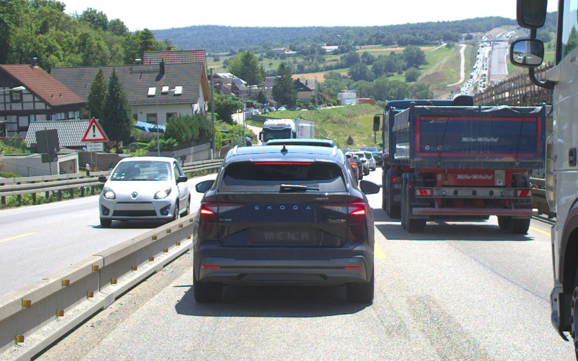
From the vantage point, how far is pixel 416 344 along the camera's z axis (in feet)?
34.6

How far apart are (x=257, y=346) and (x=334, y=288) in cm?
221

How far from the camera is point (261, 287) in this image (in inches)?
490

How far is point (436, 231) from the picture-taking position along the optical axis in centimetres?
2606

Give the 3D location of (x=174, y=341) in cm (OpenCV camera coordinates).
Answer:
(-93, 130, 1077)

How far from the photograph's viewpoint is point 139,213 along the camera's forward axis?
28384mm

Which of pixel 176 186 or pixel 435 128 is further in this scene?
pixel 176 186

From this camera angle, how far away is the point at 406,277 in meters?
16.5

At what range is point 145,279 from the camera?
15.0 m

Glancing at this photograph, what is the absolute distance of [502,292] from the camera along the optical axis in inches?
579

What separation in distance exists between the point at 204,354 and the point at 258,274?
7.52 ft

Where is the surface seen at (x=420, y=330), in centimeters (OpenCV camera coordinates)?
(114, 129, 1144)

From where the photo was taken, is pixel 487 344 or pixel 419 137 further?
pixel 419 137

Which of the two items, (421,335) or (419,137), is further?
(419,137)

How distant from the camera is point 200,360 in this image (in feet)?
32.5

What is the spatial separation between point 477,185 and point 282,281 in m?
13.0

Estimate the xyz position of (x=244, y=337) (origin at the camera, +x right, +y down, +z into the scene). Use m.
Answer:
(-0.38, 1.32, 11.14)

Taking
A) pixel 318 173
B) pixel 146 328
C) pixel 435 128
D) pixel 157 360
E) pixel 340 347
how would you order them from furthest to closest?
pixel 435 128, pixel 318 173, pixel 146 328, pixel 340 347, pixel 157 360

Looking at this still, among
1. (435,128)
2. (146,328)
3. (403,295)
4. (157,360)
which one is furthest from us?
(435,128)

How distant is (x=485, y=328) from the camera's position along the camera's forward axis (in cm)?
1166

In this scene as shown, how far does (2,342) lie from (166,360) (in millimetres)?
1381

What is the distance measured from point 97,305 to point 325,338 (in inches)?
98.3

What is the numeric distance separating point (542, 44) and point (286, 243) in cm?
416
